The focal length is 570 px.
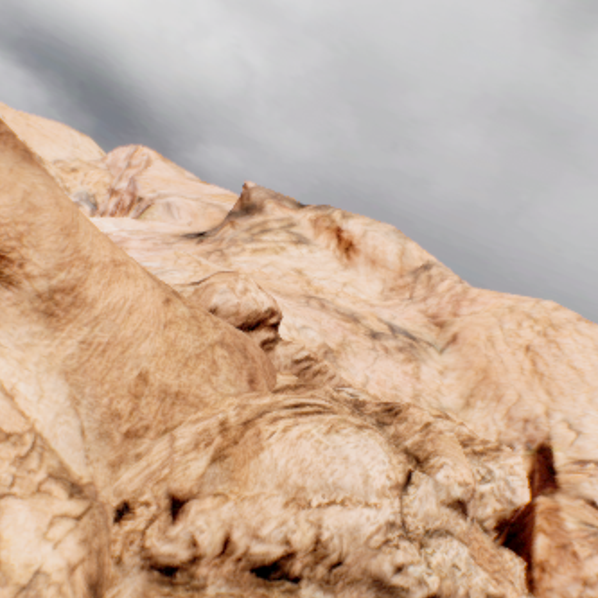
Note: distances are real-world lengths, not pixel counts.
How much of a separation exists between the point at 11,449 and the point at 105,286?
3397 mm

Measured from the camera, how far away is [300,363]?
17886 millimetres

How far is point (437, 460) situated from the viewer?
11428 mm

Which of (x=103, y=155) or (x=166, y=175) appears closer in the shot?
(x=166, y=175)

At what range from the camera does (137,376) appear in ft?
37.6

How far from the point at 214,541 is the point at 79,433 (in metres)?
3.17

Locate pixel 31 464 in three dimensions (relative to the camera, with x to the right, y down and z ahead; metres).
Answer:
(-4.35, 2.69, 9.46)

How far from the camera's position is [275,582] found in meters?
9.09

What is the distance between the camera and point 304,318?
866 inches

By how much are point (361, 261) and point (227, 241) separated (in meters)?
7.72

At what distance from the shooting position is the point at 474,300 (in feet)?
93.7

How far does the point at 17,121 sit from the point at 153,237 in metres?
29.4

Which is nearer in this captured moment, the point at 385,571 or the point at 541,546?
the point at 385,571

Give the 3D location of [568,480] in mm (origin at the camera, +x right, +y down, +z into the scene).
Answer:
(7862, 5292, 16515)

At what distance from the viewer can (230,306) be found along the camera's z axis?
1569 cm

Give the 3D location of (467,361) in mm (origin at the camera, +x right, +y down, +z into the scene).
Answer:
(7186, 2677, 24206)

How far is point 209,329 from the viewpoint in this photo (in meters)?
13.2

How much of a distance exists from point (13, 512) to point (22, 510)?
132 millimetres

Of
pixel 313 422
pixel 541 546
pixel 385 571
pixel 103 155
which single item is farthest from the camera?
pixel 103 155

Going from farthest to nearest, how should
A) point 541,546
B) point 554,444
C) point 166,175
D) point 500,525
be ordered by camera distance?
point 166,175 → point 554,444 → point 541,546 → point 500,525

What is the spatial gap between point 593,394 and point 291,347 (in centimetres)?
1131

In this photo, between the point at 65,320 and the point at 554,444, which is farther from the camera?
the point at 554,444

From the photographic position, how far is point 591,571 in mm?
13661
